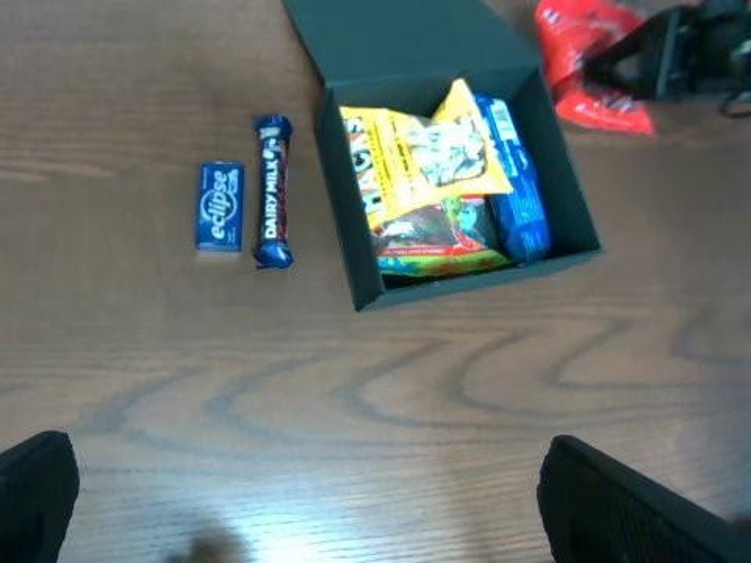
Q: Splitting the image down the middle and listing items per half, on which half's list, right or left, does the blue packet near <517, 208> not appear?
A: Left
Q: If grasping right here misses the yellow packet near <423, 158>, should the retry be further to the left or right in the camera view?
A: Right
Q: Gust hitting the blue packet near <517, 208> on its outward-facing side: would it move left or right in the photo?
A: Left
